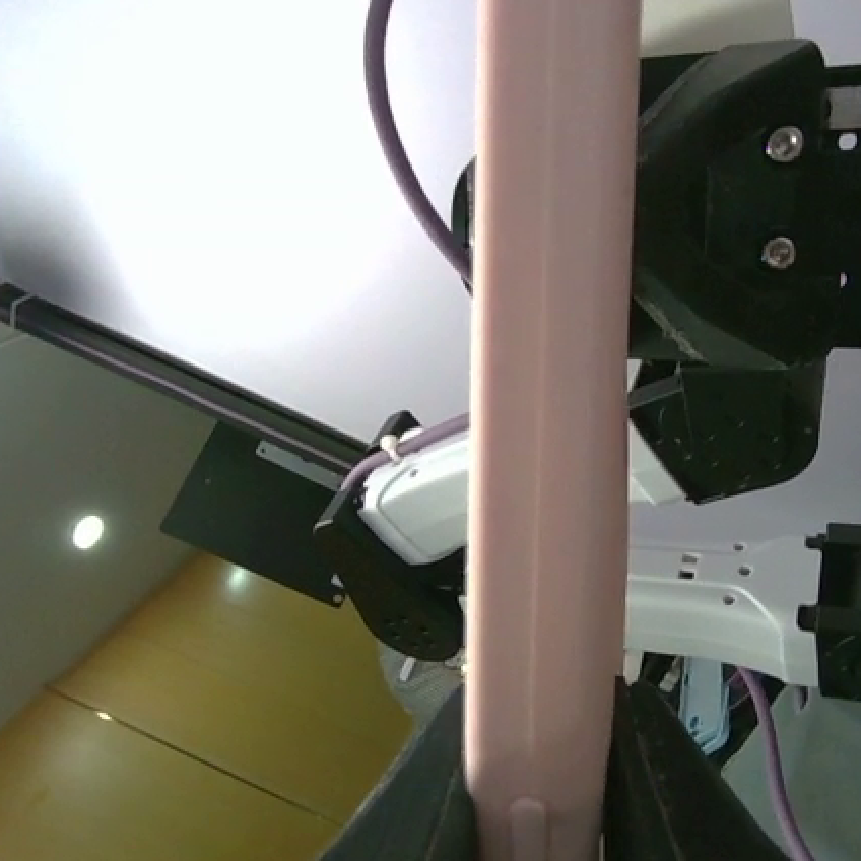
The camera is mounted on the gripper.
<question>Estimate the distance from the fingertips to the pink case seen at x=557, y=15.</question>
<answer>Approx. 7.6 cm</answer>
